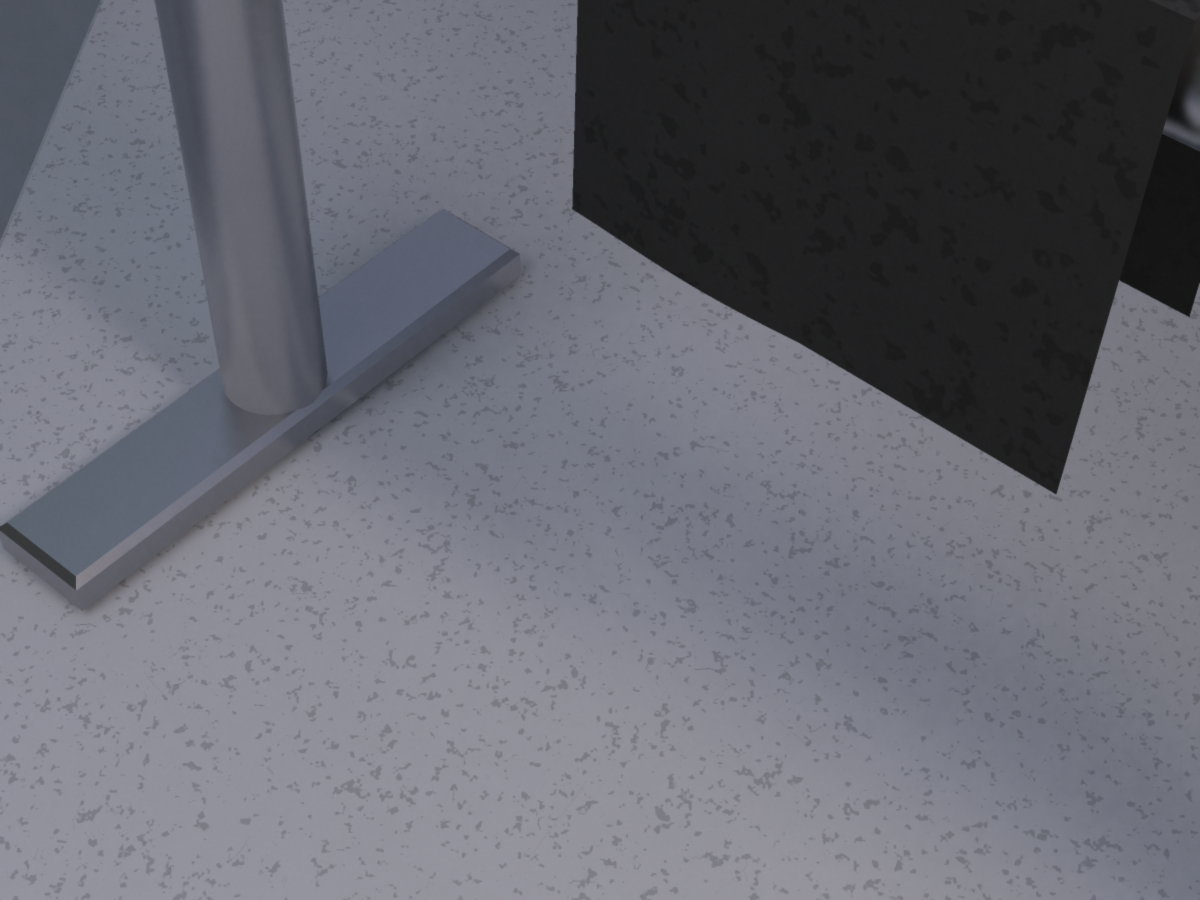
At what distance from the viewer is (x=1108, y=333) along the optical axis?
57.1 centimetres

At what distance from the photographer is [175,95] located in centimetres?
46.1

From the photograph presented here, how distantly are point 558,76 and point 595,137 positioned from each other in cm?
29.3

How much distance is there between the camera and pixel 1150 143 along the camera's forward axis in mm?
282

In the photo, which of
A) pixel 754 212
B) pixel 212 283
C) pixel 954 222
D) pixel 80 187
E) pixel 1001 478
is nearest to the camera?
pixel 954 222

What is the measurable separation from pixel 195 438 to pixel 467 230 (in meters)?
0.10

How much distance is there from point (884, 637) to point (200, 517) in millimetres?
174

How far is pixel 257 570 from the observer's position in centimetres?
51.0

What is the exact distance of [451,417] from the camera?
0.55 meters

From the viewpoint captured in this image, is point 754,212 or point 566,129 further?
point 566,129

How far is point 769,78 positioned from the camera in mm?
323

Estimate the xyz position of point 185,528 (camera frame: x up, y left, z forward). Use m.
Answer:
(-0.020, 0.104, 0.515)

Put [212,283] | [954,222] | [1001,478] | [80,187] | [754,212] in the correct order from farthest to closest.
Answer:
[80,187], [1001,478], [212,283], [754,212], [954,222]

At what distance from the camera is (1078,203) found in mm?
296

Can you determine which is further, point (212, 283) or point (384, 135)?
point (384, 135)

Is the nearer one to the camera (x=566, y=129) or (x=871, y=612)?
(x=871, y=612)

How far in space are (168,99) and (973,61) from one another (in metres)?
0.39

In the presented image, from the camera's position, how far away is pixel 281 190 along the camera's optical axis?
1.573 ft

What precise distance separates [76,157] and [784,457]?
0.24 meters

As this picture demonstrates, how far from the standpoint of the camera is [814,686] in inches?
19.22

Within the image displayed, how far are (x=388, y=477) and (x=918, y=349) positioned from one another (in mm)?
225

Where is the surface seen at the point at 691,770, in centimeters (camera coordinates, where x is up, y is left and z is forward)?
(-7.4, -2.1, 47.2)

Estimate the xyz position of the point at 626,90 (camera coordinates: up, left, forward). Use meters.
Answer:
(0.061, -0.005, 0.348)
